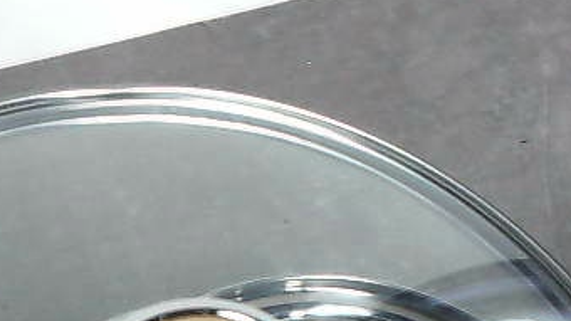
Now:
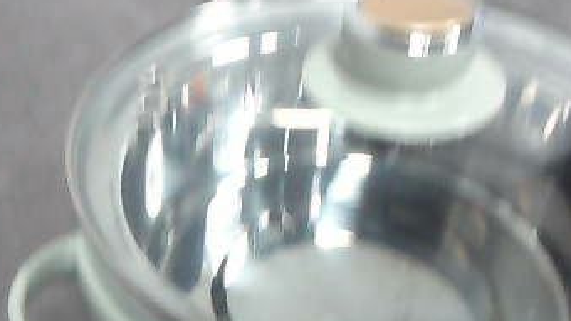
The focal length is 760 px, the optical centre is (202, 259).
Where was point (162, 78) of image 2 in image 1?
out of view
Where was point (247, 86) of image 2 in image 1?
out of view
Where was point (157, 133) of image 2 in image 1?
out of view
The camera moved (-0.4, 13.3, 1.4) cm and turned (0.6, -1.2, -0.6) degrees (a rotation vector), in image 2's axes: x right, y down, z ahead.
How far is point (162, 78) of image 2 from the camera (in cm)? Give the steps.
In image 1: out of view, so can't triangulate
Depth by eye ≈ 33.9 cm
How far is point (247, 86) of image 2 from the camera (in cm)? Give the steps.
In image 1: out of view, so can't triangulate
Depth by eye ≈ 36.2 cm
